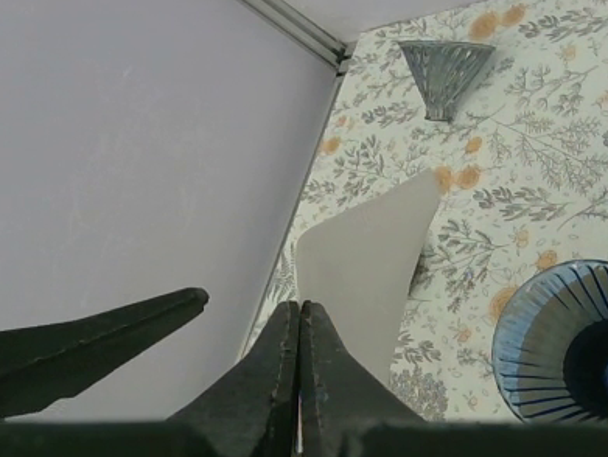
depth at the spot at pixel x=347, y=383 (m) = 0.093
viewer distance to the spot at pixel x=554, y=392 (m) = 0.339
the spot at pixel x=428, y=42 z-depth (m) = 0.713
